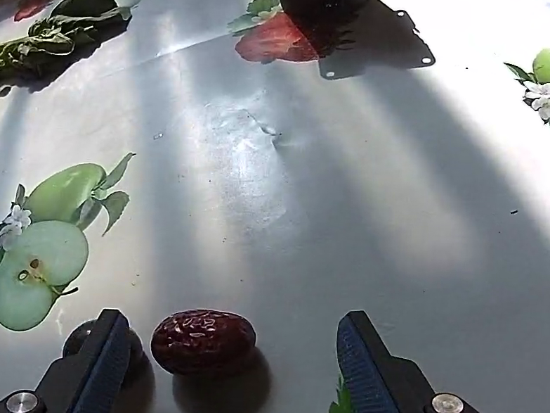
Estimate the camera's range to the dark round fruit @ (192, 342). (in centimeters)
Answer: Roughly 11.9 centimeters
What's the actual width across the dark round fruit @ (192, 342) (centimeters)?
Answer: Roughly 1.9 centimeters
